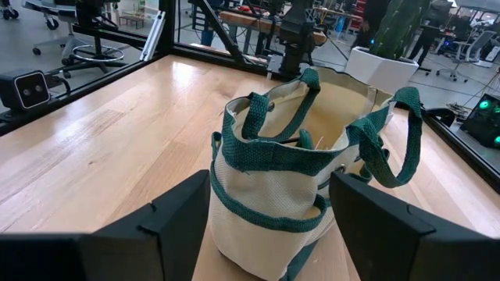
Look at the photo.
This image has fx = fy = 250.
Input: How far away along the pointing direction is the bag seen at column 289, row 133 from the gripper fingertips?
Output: Approx. 152 mm.
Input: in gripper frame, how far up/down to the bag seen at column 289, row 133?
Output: Down 30 mm.
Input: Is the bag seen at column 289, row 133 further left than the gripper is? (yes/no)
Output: No.
